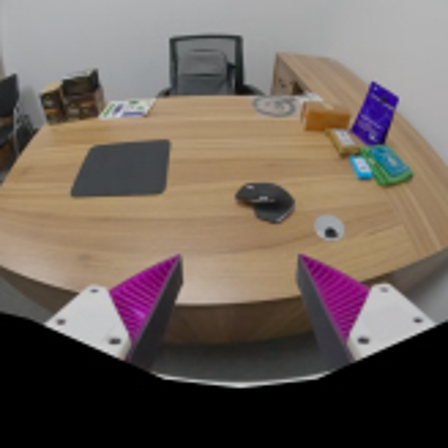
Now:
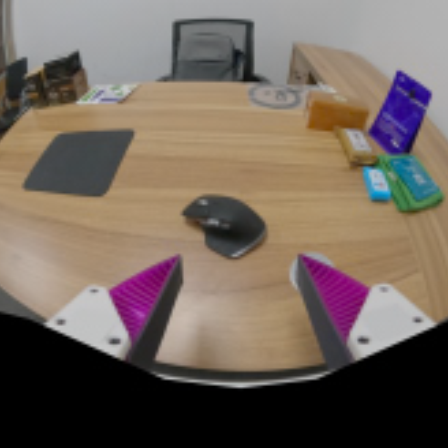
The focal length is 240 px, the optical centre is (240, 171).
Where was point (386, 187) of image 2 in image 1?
[368, 169]
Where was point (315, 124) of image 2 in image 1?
[310, 127]
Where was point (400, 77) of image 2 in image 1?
[374, 87]
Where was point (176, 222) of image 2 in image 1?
[229, 205]
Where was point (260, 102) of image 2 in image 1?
[264, 111]
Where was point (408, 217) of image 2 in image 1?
[387, 189]
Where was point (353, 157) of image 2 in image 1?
[342, 149]
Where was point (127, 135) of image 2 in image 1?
[164, 144]
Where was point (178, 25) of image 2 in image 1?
[174, 42]
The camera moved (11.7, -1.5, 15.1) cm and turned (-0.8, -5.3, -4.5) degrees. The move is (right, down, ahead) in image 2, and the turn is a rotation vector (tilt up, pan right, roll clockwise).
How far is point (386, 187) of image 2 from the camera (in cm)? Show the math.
Match in image 1: (368, 169)
Lens distortion: too large to triangulate
Depth by eye ≈ 39.8 cm
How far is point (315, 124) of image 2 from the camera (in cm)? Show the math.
Match in image 1: (310, 127)
Lens distortion: small
Corrected for the turn = (310, 127) rotated by (0.8, 5.3, 4.5) degrees = (339, 129)
Disparity in x = 339 − 315 = 24 px
Pixels from centre = 339 − 240 = 99 px
Depth = (focal length × move right − pixels from centre × move ahead) ÷ disparity = (240 × 11.7 − 99 × 15.1) ÷ 24 = (2808 − 1494.9) ÷ 24 = 1313.1 ÷ 24 = 54.7 cm
